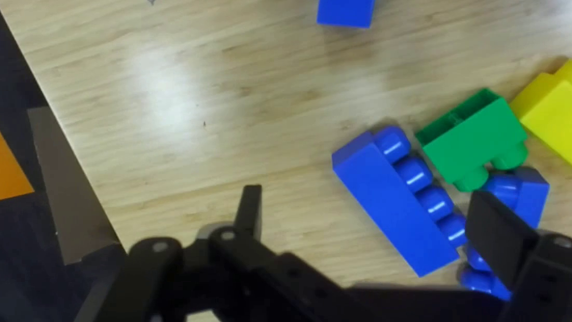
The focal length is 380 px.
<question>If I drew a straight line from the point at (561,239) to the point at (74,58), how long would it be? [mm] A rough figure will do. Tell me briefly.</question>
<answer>It comes to 341 millimeters.</answer>
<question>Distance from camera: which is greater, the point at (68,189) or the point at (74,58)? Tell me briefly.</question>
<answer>The point at (68,189) is further away.</answer>
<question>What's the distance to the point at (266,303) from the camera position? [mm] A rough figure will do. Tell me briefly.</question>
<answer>93 millimeters, roughly.</answer>
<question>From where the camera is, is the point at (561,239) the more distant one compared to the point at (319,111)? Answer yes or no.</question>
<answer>no</answer>
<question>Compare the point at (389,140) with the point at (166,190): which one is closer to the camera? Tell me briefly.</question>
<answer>The point at (389,140) is nearer the lens.</answer>
